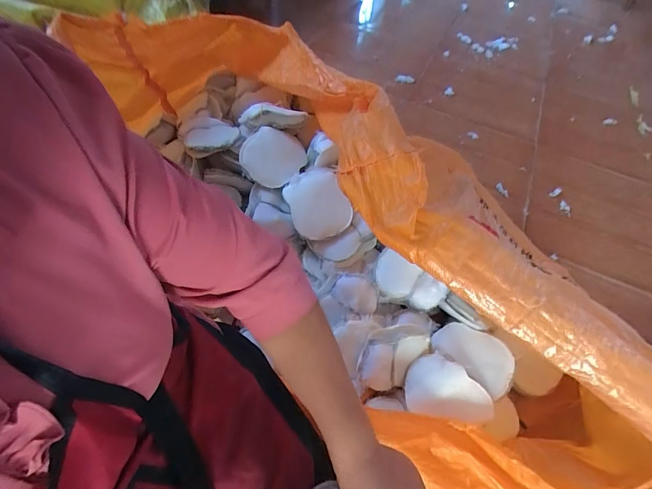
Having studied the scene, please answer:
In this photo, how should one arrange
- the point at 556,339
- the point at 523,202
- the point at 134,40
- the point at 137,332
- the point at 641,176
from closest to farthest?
the point at 137,332
the point at 556,339
the point at 134,40
the point at 523,202
the point at 641,176

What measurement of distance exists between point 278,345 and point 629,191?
1567 millimetres

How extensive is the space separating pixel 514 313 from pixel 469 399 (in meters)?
0.367

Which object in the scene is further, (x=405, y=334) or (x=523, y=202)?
(x=523, y=202)

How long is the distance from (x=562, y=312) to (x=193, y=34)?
0.882 metres

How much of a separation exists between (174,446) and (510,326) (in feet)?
1.283

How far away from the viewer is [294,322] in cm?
34.8

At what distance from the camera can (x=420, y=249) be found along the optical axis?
0.421 metres

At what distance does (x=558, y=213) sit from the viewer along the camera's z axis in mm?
1242

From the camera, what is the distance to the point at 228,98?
1011mm

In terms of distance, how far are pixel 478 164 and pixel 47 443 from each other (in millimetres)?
1474

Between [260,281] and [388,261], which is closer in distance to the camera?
[260,281]

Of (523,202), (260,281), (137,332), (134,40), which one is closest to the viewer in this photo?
(137,332)

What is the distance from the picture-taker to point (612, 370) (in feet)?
1.321

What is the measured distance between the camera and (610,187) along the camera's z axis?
131.7 cm

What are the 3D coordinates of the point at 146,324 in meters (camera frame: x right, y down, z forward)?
(-0.142, 0.063, 0.274)

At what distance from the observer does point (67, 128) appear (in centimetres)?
18.9

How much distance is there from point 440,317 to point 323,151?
0.510m

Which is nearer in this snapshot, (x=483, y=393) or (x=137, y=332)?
(x=137, y=332)

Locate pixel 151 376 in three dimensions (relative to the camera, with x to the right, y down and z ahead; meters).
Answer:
(-0.143, 0.108, 0.283)

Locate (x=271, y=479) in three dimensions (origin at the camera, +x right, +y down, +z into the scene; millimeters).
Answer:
(-60, 261, 384)

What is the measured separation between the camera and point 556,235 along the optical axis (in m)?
1.217

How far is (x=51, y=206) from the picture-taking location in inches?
7.44
